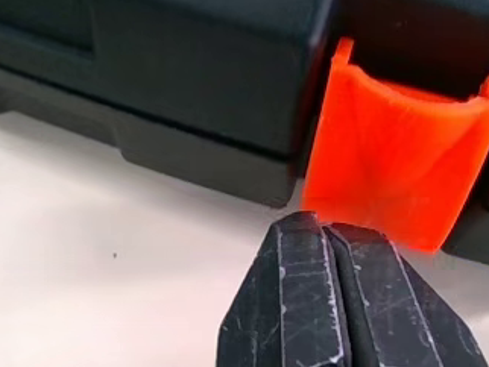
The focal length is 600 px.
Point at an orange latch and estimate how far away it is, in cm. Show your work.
Location: (400, 152)
Opposite edges: (317, 127), (480, 168)
Size in pixels = √((480 - 317)² + (168 - 127)²) = 168 px
True size ≈ 2.5 cm
Distance = focal length × true size / size in pixels = 600 × 2.5 / 168 = 8.9 cm
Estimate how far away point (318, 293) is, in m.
0.069
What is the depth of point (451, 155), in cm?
8.8
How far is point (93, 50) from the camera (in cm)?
10.3
